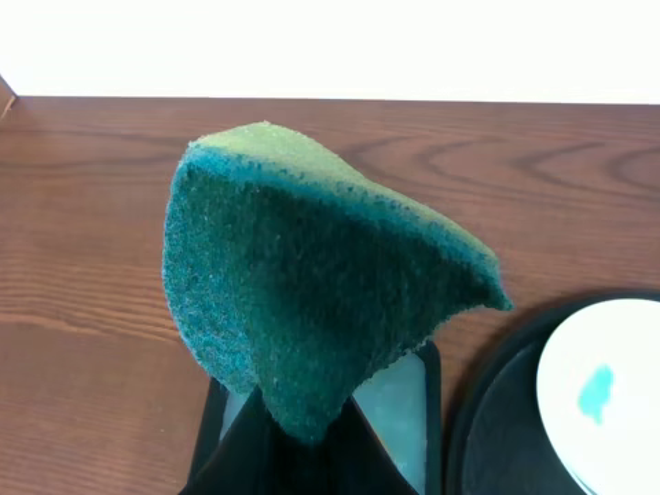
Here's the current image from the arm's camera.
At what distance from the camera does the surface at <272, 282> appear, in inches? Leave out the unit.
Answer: 2.8
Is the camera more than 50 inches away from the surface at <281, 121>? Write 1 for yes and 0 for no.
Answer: 0
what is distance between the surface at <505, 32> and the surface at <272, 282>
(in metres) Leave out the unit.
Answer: 0.513
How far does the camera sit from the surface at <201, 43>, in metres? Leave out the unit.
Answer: 0.545
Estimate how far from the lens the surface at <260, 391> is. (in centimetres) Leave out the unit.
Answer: 8.7
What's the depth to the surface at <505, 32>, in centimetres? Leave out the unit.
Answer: 48.4
